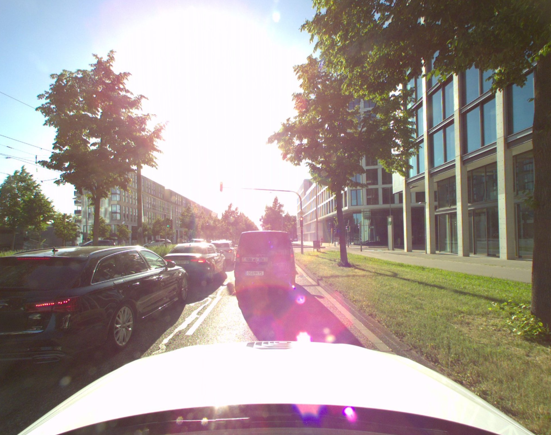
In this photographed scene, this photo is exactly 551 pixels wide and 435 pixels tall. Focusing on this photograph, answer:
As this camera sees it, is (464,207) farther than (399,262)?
Yes

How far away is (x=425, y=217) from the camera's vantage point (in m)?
25.2

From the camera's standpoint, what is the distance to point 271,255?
7.57 m

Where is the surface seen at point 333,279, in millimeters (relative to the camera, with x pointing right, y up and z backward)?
(1921, -2031, -9053)

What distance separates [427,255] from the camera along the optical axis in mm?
22994

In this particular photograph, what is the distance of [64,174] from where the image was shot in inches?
489

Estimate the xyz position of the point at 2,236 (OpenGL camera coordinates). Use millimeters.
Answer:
(-34418, -2423, -33299)

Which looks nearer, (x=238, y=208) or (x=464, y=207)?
(x=464, y=207)

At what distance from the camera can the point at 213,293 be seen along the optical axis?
749 cm

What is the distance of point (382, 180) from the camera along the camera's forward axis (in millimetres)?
49167

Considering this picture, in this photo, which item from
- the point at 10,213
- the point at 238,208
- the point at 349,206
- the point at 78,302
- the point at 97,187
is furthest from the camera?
the point at 238,208

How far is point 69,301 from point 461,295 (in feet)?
25.4

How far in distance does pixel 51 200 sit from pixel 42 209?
1.48 meters

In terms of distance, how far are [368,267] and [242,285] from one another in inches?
295

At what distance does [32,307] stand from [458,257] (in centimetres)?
2315

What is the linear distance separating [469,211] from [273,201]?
5074 centimetres

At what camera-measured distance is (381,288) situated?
294 inches

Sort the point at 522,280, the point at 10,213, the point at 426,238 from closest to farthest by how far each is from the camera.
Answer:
the point at 522,280
the point at 426,238
the point at 10,213

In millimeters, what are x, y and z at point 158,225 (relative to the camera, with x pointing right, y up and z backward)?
(-33934, -2444, -78399)

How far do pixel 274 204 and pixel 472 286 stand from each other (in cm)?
6223

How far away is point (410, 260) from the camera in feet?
62.7

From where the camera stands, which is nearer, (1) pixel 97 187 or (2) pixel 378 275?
(2) pixel 378 275

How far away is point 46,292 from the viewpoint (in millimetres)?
2833
